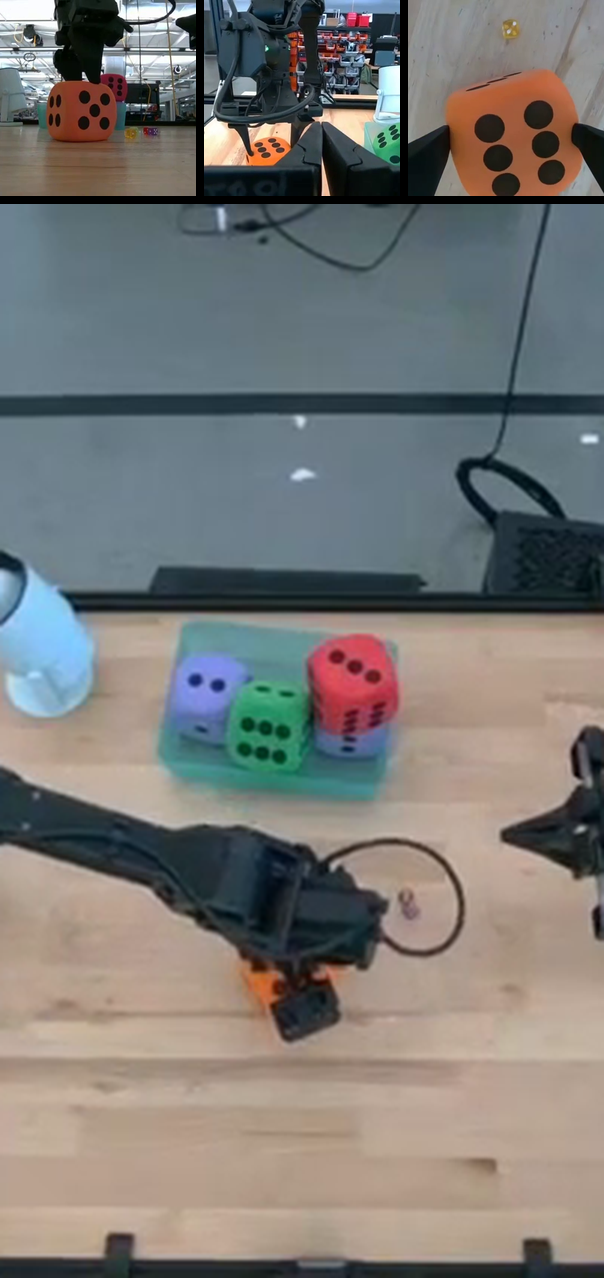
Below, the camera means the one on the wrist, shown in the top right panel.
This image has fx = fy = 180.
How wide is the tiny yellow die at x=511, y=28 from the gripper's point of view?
0.6 in
